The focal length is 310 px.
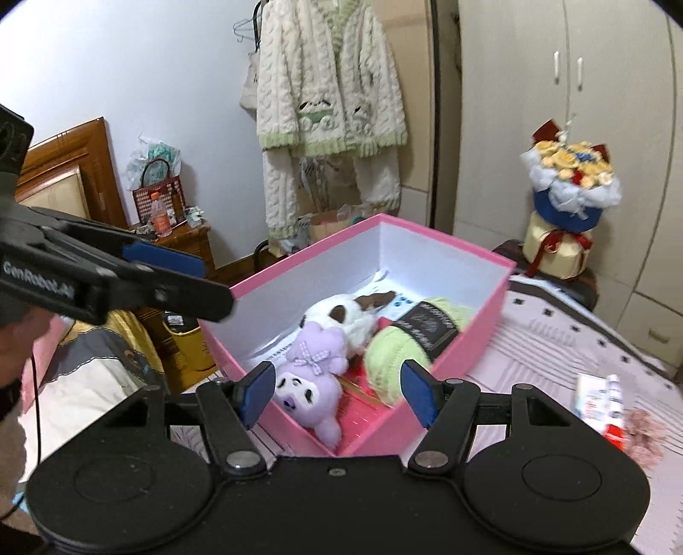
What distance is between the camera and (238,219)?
5.368ft

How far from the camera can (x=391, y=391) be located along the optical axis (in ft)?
0.904

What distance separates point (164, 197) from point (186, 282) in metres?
1.190

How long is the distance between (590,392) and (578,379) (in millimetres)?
28

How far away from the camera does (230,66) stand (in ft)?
3.864

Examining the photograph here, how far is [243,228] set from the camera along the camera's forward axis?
167.8cm

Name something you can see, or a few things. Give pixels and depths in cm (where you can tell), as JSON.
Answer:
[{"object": "knit sweater", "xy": [331, 77], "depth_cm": 87.2}, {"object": "bouquet", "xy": [570, 179], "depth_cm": 53.8}, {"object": "pink box", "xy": [483, 337]}, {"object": "purple plush", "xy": [312, 376], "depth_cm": 29.7}, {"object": "pink scrunchie", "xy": [645, 436]}, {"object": "green yarn ball", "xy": [395, 350], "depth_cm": 28.5}]

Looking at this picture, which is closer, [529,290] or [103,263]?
[103,263]

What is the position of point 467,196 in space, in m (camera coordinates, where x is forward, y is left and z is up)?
(1.010, -0.456, 0.353)

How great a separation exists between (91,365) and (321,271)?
734mm

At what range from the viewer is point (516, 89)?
2.282ft

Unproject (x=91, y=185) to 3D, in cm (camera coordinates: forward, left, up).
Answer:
(102.3, 107.6, 49.2)

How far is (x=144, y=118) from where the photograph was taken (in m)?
1.069

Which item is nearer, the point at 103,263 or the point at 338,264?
the point at 103,263

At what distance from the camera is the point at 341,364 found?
300 millimetres

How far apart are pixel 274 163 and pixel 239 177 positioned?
0.616 m

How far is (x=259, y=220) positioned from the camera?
172.5 cm
